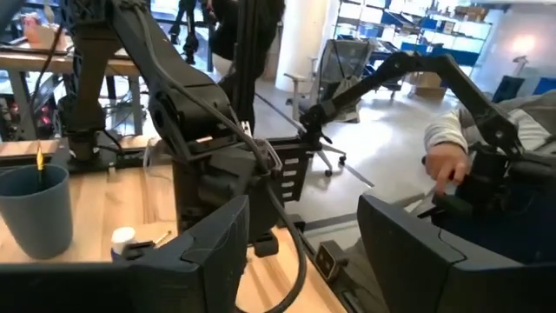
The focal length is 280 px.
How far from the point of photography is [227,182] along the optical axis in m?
0.257

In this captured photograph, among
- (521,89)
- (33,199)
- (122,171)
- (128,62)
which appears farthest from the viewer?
(521,89)

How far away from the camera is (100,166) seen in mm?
625

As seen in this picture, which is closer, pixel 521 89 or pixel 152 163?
pixel 152 163

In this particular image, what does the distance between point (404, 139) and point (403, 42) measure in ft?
7.977

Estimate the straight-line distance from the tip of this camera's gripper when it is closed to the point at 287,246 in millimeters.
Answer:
426

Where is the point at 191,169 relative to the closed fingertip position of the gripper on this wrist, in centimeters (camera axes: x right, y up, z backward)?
(-10.1, 0.8, -17.9)

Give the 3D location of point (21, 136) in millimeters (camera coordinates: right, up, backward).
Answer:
(-1795, 155, -1934)

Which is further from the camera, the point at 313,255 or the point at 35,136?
the point at 35,136

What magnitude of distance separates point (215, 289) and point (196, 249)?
0.039 ft

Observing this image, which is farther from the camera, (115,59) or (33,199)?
(115,59)

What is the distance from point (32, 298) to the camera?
0.036 meters

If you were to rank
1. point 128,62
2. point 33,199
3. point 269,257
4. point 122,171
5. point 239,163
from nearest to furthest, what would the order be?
point 239,163, point 33,199, point 269,257, point 122,171, point 128,62

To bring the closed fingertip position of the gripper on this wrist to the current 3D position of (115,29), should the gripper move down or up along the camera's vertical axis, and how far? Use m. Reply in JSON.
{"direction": "up", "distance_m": 0.171}

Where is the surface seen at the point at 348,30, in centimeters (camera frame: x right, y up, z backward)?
(115.6, 214.9, -469.5)

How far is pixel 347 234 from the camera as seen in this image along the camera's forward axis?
71.57 inches

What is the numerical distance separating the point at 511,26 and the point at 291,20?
374.7cm

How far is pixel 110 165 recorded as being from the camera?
0.634 metres

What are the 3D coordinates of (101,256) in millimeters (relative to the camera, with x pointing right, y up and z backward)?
(-280, -152, -437)

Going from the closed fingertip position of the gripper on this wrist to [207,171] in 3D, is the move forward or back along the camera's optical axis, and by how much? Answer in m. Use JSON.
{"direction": "forward", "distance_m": 0.168}

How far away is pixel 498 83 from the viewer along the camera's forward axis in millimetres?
4855

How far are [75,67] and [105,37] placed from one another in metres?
0.111

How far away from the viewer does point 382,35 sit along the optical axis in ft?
15.988

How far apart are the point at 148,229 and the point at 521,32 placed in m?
6.216

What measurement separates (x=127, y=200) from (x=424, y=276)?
608mm

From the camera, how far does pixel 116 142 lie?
673 millimetres

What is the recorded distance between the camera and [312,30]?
13.316ft
